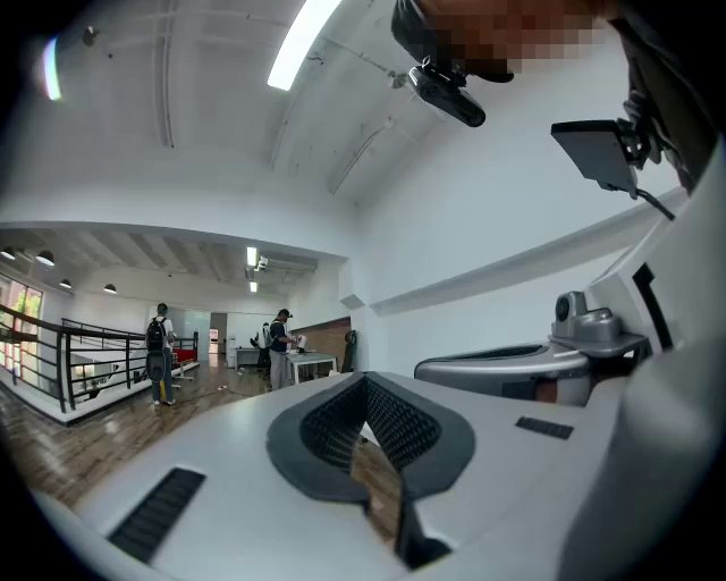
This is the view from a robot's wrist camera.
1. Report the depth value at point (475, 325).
about 4.0 feet
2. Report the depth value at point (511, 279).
about 3.3 feet
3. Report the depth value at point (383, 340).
about 7.0 feet
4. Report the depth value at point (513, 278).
about 3.3 feet
